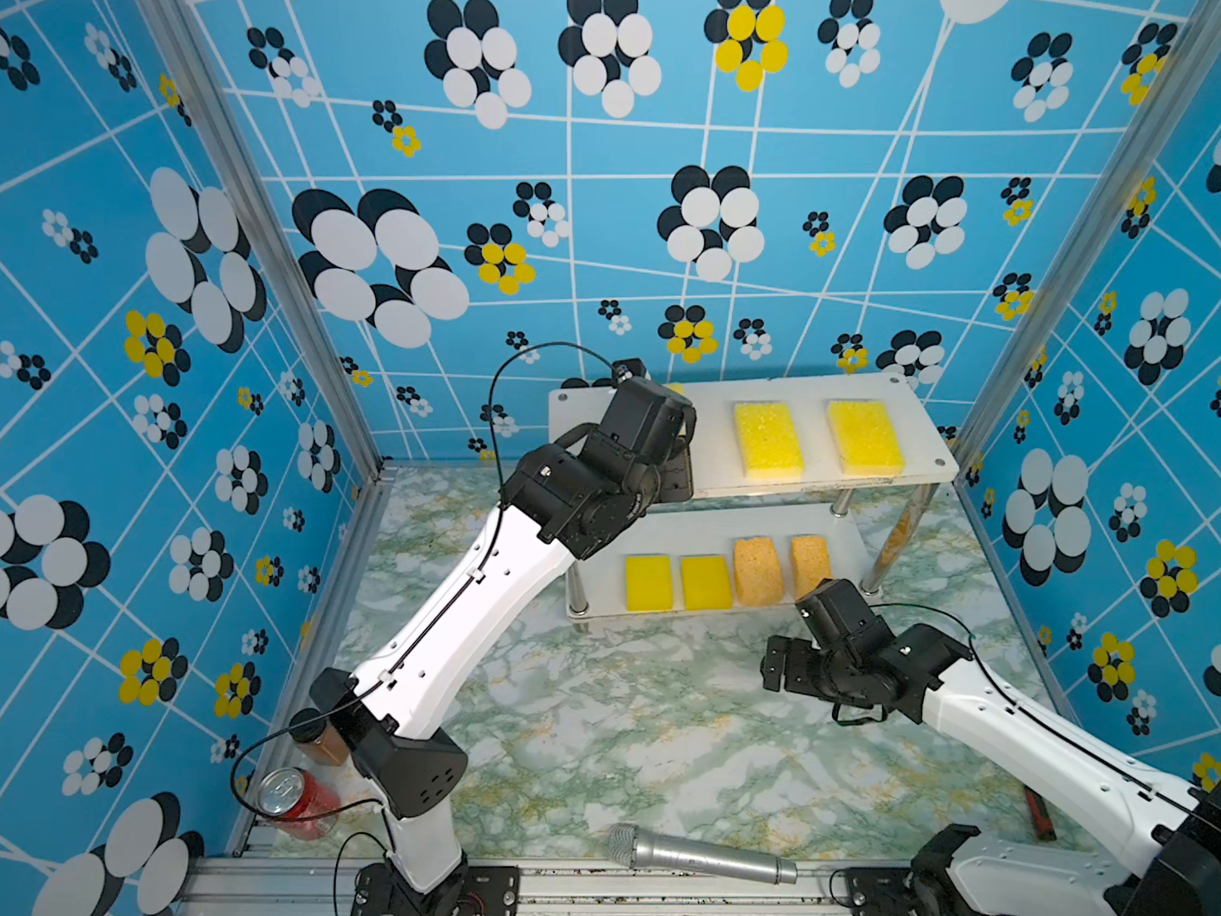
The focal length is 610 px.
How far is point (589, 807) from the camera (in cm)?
82.3
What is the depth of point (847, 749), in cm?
87.1
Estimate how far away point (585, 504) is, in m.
0.455
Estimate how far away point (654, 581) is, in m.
0.970
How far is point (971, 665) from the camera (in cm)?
54.7
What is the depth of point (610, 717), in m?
0.907
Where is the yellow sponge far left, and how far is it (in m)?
(647, 578), 0.972 m
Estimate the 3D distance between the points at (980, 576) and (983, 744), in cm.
63.1
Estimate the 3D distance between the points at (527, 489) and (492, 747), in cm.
54.9
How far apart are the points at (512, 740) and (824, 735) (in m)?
0.452
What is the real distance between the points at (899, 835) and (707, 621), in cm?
39.2
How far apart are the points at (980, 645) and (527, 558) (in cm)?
84.2
